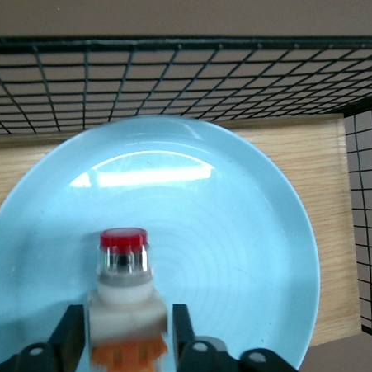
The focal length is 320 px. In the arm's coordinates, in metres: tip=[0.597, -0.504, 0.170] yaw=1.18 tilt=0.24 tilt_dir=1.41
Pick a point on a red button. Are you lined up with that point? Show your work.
Red button: pixel (124, 284)
Where the gripper would land: (128, 322)
Offset right in the picture ~ -0.002 m
Offset up in the picture ~ 0.021 m
Picture right, in the arm's axes = (cos(yaw), sin(yaw)) = (cos(1.18), sin(1.18)) = (0.381, 0.925)
Picture up, in the arm's axes = (-sin(yaw), cos(yaw)) = (-0.925, 0.381)
Move = offset right * picture right + offset up * picture up = -0.002 * (0.381, 0.925) + 0.021 * (-0.925, 0.381) = (-0.020, 0.006) m
New position = tip + move = (0.597, -0.504) + (-0.020, 0.006) = (0.577, -0.498) m
Length of the move = sqrt((-0.020)**2 + 0.006**2) = 0.021 m
Lined up (within 0.02 m)? 0.021 >= 0.02, so no
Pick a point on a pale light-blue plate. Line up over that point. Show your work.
Pale light-blue plate: pixel (228, 223)
Where the gripper would land: (128, 322)
Offset right in the picture ~ 0.079 m
Offset up in the picture ~ 0.044 m
Picture right, in the arm's axes = (cos(yaw), sin(yaw)) = (cos(1.18), sin(1.18)) = (0.381, 0.925)
Picture up, in the arm's axes = (-sin(yaw), cos(yaw)) = (-0.925, 0.381)
Move = offset right * picture right + offset up * picture up = 0.079 * (0.381, 0.925) + 0.044 * (-0.925, 0.381) = (-0.011, 0.090) m
New position = tip + move = (0.597, -0.504) + (-0.011, 0.090) = (0.586, -0.414) m
Length of the move = sqrt((-0.011)**2 + 0.090**2) = 0.091 m
Lined up already (within 0.02 m)? 0.091 >= 0.02, so no
